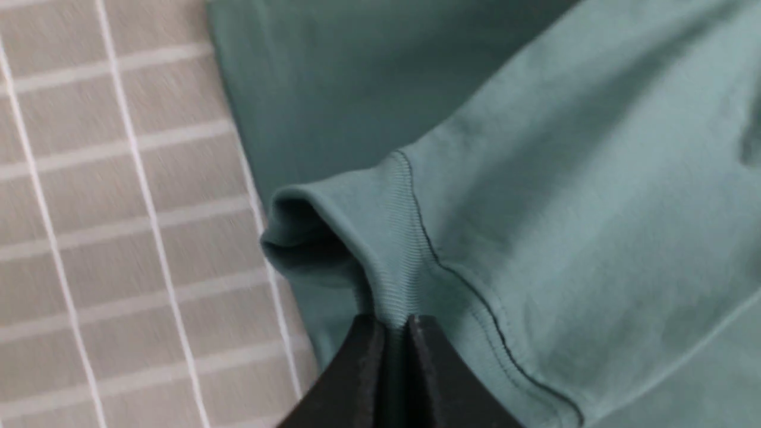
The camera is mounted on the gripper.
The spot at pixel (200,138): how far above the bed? 0 mm
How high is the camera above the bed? 257 mm
